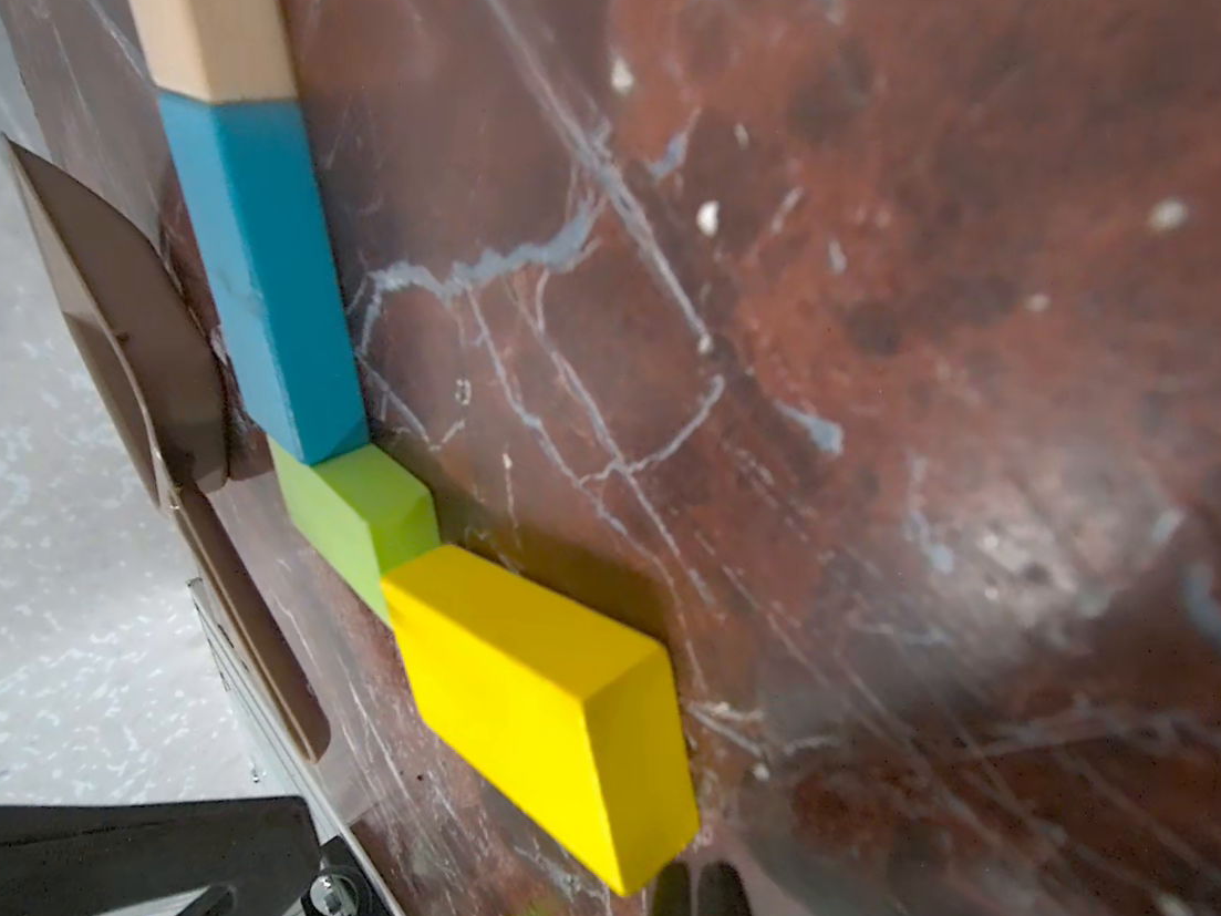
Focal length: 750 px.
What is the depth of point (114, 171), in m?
0.245
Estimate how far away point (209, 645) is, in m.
0.505
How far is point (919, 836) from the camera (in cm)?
7.7
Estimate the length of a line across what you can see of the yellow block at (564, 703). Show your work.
Real size: about 6.4 cm
Edge pixels: (405, 563), (697, 821)
Size in the image = sqrt((697 - 405)^2 + (821 - 563)^2) = 390 px
